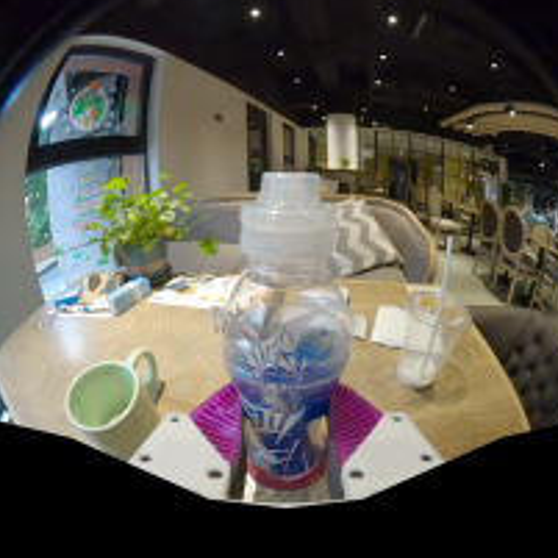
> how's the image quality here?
It's a low-res, slightly soft fisheye image with black areas around the edges.
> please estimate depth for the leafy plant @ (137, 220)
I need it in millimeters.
484 mm
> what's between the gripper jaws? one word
bottle
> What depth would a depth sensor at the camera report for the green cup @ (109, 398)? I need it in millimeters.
210 mm
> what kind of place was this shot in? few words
a cafe or restaurant
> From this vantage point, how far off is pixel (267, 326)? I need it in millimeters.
83 mm
